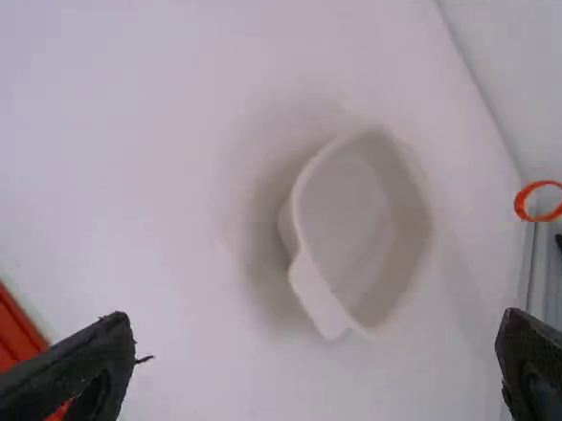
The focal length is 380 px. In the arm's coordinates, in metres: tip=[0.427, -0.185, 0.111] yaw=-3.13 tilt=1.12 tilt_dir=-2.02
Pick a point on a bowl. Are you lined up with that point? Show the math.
Bowl: at (359, 239)
Where the gripper would land if lowered vertically: (128, 359)
Gap right in the picture ≈ 0.184 m
Gap up in the picture ≈ 0.112 m
Picture right, in the arm's axes = (cos(yaw), sin(yaw)) = (cos(-3.13), sin(-3.13)) = (-1.000, -0.012)
Picture up, in the arm's axes = (-sin(yaw), cos(yaw)) = (0.012, -1.000)
Move = gap right · picture right + gap up · picture up = 0.184 · (-1.000, -0.012) + 0.112 · (0.012, -1.000) = (-0.183, -0.114) m
Target = tip + move = (0.427, -0.185) + (-0.183, -0.114) = (0.244, -0.299) m
Distance to move = √((-0.183)² + (-0.114)²) = 0.216 m
Lined up (within 0.02 m)? 0.216 ≥ 0.02, so no
